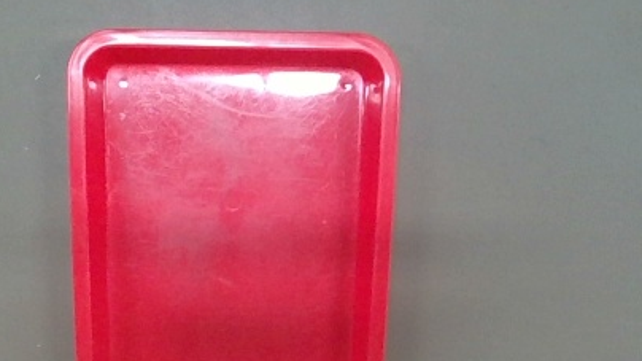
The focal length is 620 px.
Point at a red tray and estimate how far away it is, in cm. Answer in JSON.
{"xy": [232, 156], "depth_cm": 52.3}
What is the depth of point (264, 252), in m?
0.538
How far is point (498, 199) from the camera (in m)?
0.531
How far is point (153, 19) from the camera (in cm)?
50.3
